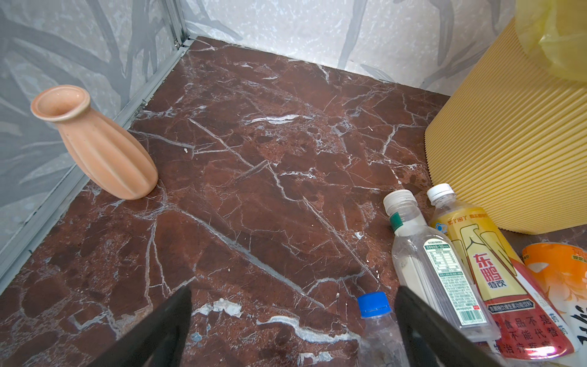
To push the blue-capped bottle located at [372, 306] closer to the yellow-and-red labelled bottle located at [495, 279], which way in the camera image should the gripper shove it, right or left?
right
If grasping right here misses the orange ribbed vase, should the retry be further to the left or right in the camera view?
left
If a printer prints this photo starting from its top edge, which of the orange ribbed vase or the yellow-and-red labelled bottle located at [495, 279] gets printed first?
the orange ribbed vase
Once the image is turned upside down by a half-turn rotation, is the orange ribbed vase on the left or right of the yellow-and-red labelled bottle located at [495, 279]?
right
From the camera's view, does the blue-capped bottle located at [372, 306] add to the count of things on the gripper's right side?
yes
